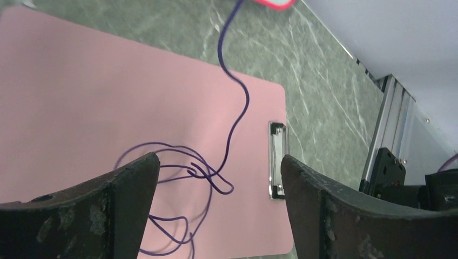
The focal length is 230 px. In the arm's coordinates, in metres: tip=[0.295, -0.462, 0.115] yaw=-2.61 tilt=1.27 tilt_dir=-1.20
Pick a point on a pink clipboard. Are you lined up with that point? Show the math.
Pink clipboard: pixel (102, 94)
Where the gripper would land if lowered straight down: (176, 177)
Gap right in the picture ≈ -0.079 m
Gap up in the picture ≈ 0.072 m
Picture right, in the arm's axes = (cos(yaw), sin(yaw)) = (cos(-2.61), sin(-2.61)) = (-0.862, -0.507)
Picture up, in the arm's axes = (-sin(yaw), cos(yaw)) = (0.507, -0.862)
Move = gap right · picture right + gap up · picture up = -0.079 · (-0.862, -0.507) + 0.072 · (0.507, -0.862) = (0.105, -0.022) m
Target = tip + move = (0.295, -0.462) + (0.105, -0.022) = (0.400, -0.484) m
Distance to move = √(0.105² + (-0.022)²) = 0.107 m
Lined up (within 0.02 m)? 0.107 ≥ 0.02, so no
